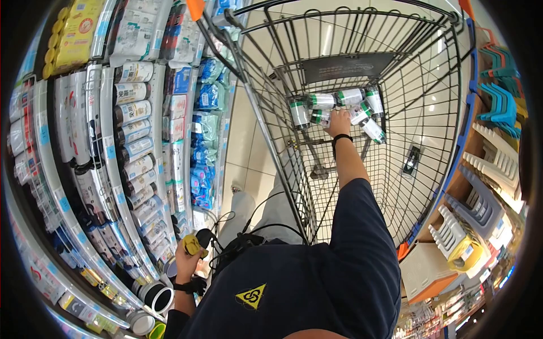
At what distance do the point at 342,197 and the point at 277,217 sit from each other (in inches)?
11.75

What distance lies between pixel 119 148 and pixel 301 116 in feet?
2.47

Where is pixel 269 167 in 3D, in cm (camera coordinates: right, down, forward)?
(0.8, 3.9, 133.4)

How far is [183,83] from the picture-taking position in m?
0.72

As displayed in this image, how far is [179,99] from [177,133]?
0.18 metres

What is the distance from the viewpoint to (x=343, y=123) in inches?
23.25

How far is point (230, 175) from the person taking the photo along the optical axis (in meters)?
1.43

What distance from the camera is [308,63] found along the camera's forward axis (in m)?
0.46

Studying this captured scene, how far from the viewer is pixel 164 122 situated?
0.77m

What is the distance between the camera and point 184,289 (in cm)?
36.4

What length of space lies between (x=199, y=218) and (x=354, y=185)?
121.2 cm

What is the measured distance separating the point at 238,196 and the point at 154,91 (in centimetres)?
91.4

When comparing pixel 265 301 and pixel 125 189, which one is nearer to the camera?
pixel 265 301

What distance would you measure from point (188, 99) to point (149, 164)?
39.2 centimetres

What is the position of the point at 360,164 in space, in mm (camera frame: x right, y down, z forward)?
(239, 7, 407)

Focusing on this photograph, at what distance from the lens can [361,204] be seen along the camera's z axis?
296mm

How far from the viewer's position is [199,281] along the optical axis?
16.71 inches

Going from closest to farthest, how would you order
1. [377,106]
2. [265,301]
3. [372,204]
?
1. [265,301]
2. [372,204]
3. [377,106]

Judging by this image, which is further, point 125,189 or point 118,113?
point 125,189

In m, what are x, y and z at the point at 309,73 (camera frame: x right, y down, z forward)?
(0.130, -0.277, 0.486)

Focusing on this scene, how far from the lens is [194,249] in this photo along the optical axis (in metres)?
0.44

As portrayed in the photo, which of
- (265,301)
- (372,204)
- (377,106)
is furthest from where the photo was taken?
(377,106)

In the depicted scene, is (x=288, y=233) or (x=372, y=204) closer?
(x=372, y=204)
